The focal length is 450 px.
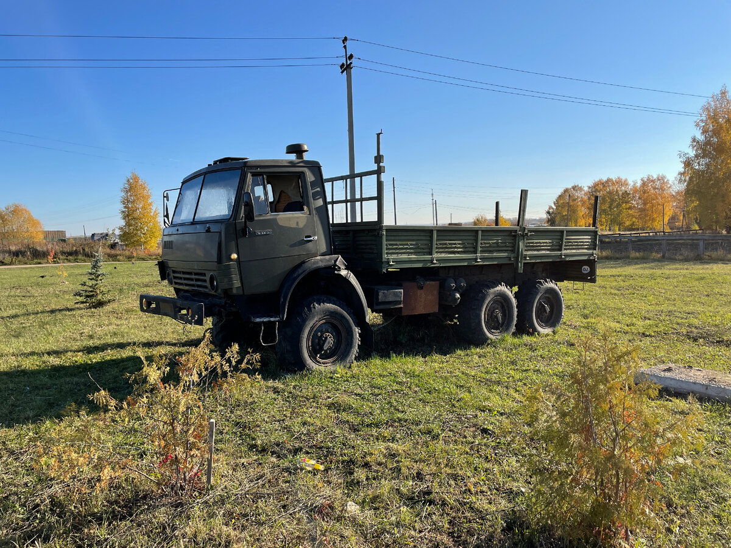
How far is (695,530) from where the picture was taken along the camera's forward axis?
8.87ft

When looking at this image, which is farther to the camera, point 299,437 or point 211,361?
point 299,437

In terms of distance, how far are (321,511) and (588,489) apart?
1.59 meters

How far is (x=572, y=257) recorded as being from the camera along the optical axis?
8.51 meters

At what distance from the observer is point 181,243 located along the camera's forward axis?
5.72 m

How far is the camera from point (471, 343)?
7.31 meters

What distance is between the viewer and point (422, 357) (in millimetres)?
6637

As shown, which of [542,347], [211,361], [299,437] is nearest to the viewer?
[211,361]

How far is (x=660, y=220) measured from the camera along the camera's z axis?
5250cm

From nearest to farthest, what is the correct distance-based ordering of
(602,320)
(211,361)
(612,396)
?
(612,396) → (211,361) → (602,320)

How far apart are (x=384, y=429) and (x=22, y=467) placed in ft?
9.65

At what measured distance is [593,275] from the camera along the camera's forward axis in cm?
891

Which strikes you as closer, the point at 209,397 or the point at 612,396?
the point at 612,396

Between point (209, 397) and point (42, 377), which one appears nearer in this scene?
point (209, 397)

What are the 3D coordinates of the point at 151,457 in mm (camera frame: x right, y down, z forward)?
(-1577, 1356, 3297)

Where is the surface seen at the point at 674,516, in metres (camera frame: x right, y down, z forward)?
(1.96, 1.54, 2.83)

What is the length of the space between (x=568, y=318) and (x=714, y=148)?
36814 millimetres

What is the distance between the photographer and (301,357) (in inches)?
216

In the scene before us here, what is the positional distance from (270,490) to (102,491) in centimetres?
113

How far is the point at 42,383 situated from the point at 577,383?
6159mm

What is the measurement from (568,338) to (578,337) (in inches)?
209

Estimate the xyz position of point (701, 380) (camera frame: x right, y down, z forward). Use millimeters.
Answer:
(3742, 1191, 4973)

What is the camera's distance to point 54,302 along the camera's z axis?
12617 mm
